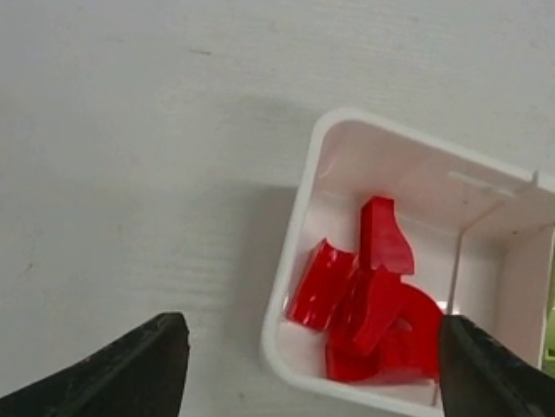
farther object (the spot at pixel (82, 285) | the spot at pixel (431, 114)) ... spot at pixel (431, 114)
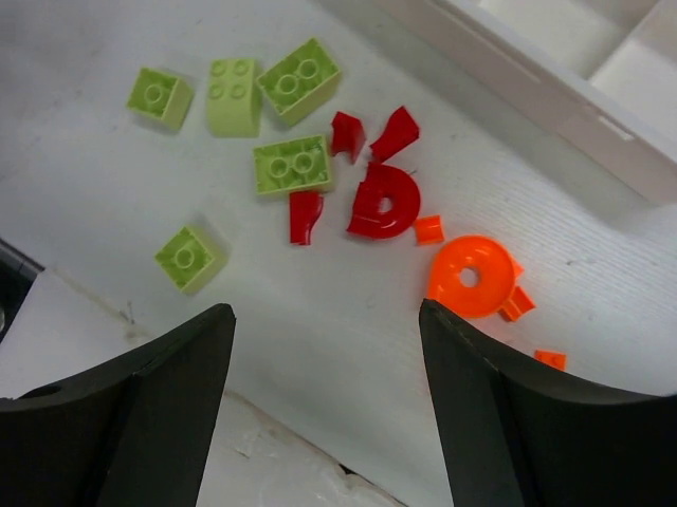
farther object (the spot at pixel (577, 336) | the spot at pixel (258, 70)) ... spot at pixel (258, 70)
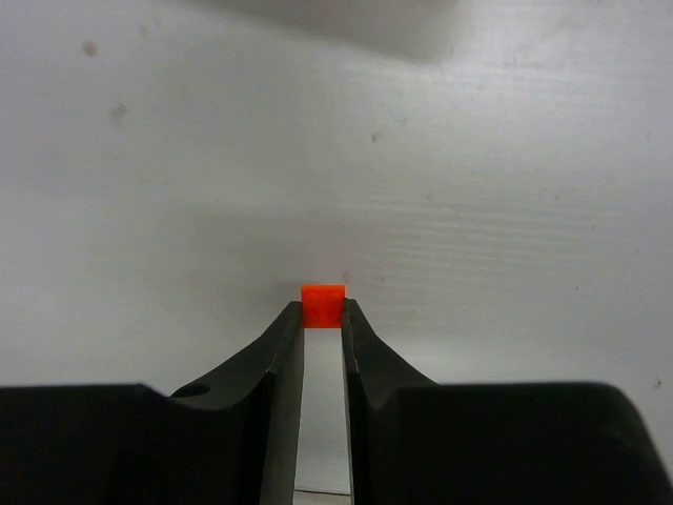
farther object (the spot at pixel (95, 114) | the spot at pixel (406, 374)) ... spot at pixel (95, 114)
